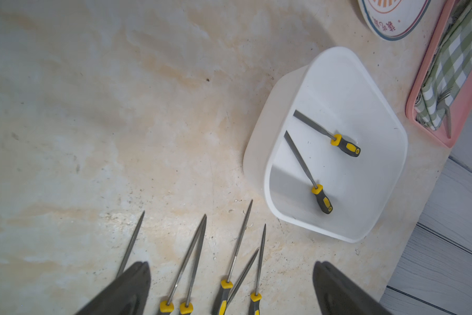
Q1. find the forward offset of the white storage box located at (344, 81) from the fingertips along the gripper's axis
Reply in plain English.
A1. 152 mm ahead.

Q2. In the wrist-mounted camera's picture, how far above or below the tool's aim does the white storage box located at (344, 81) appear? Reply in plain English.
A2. It's 76 mm up.

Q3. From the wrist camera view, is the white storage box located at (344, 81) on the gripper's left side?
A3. no

